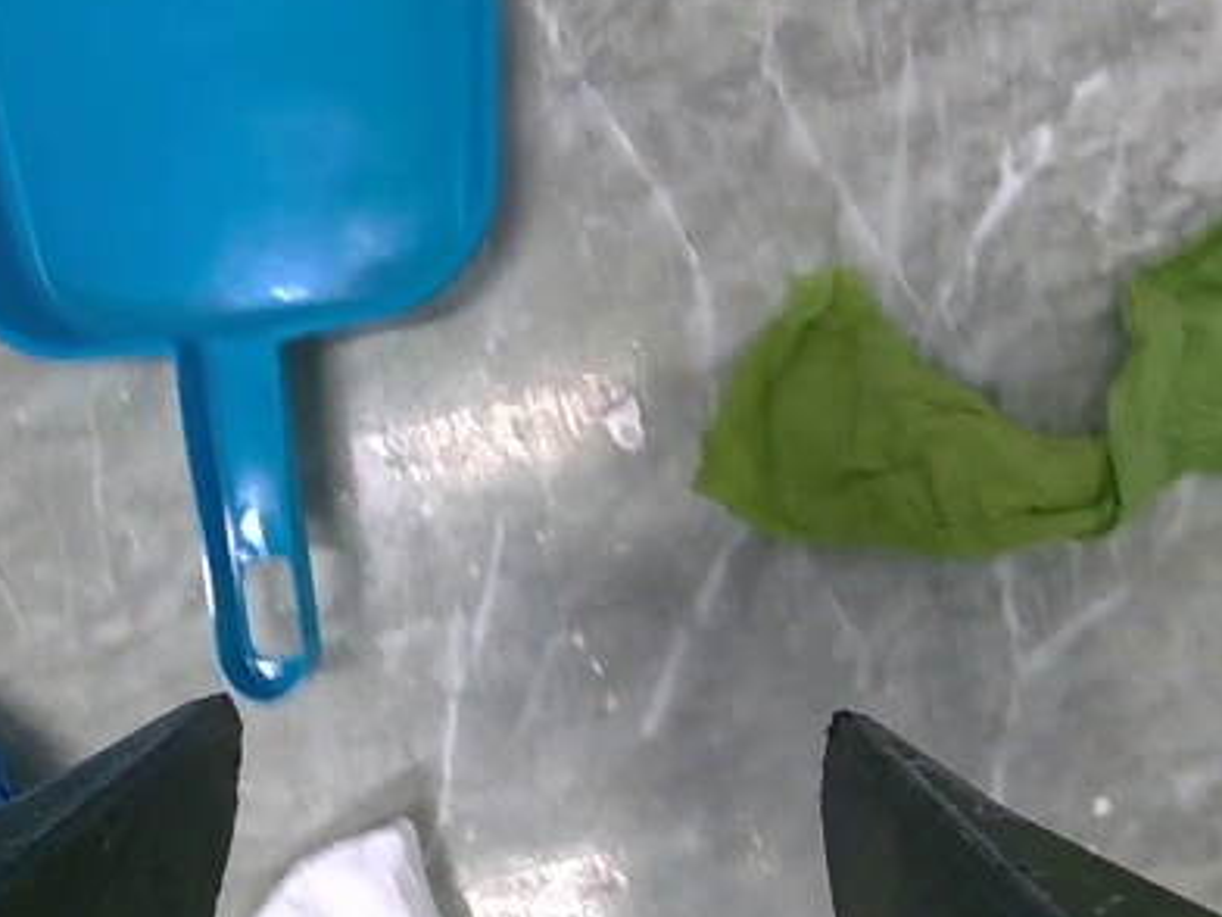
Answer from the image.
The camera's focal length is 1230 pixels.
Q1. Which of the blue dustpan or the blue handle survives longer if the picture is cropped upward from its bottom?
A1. the blue dustpan

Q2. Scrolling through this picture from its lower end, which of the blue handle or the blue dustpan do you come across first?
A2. the blue handle

